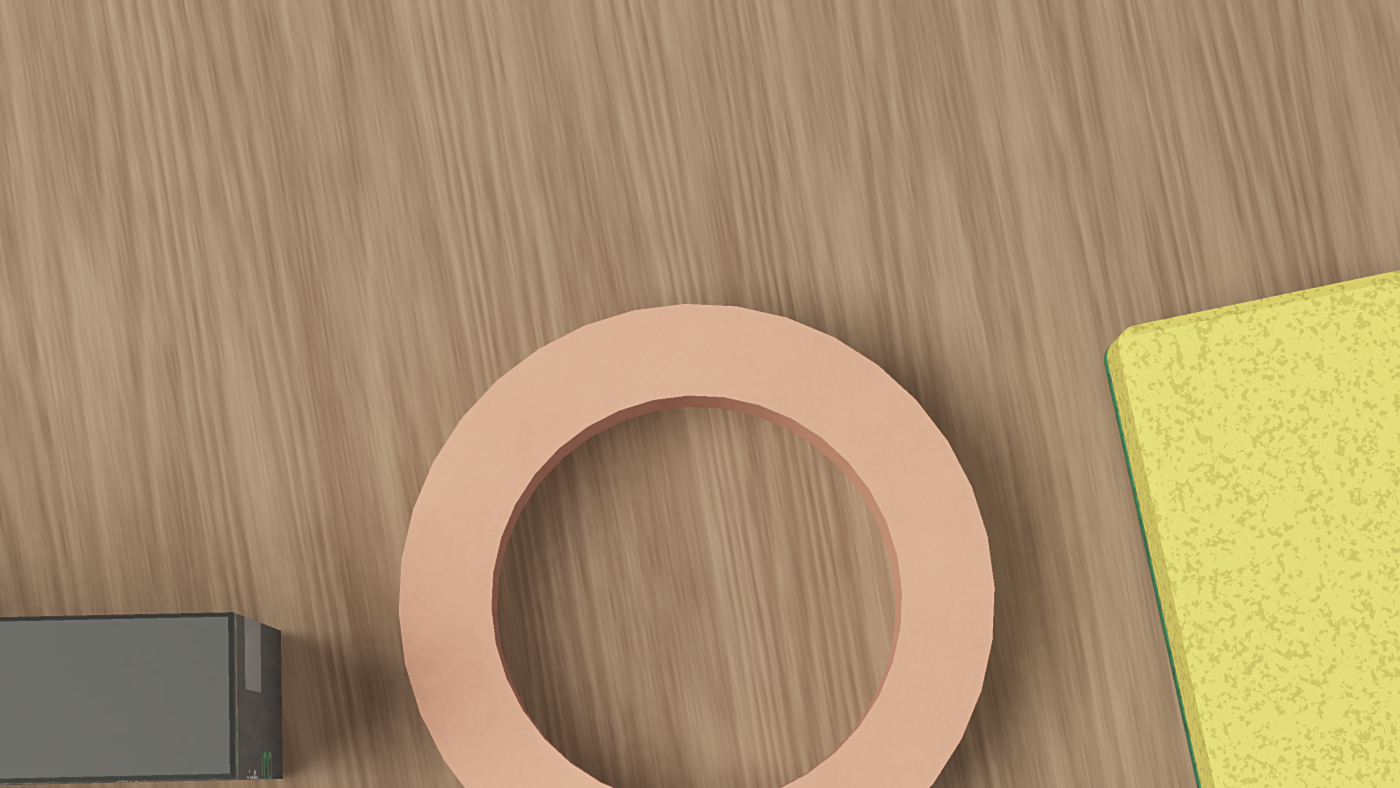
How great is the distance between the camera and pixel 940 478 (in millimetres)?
782

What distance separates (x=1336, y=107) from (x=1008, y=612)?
116 millimetres

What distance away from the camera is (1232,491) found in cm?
77.5

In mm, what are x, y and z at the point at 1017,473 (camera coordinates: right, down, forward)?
(61, 15, 806)

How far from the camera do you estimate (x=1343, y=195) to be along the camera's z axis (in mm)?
811

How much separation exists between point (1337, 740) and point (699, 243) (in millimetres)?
154

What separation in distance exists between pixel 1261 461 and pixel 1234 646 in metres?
0.03

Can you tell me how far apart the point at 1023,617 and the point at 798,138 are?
102 millimetres

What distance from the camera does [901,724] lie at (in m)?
0.78

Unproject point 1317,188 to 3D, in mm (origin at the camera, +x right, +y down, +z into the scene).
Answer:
(119, -40, 811)

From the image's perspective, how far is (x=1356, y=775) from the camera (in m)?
0.77

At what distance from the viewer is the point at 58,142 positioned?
0.81 meters

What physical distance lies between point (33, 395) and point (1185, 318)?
21.9 cm

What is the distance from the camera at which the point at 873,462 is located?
0.78 m

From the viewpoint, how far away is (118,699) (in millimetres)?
715

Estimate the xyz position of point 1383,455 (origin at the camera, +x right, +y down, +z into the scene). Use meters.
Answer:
(0.126, 0.011, 0.776)

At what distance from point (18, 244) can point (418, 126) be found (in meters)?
0.08

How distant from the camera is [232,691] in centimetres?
71.6
